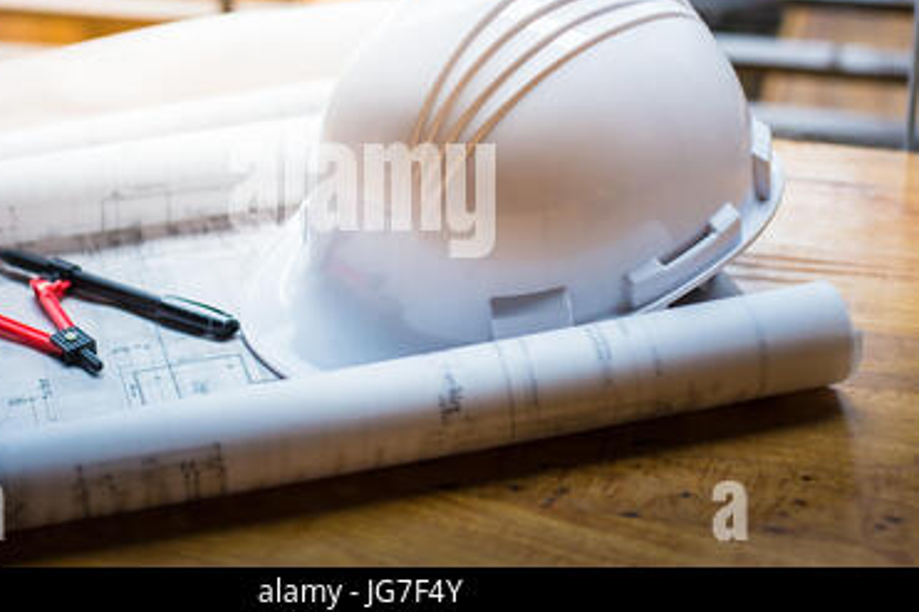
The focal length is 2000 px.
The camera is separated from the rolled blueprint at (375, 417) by 94.8 centimeters.
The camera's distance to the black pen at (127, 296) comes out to 109.9 centimeters.
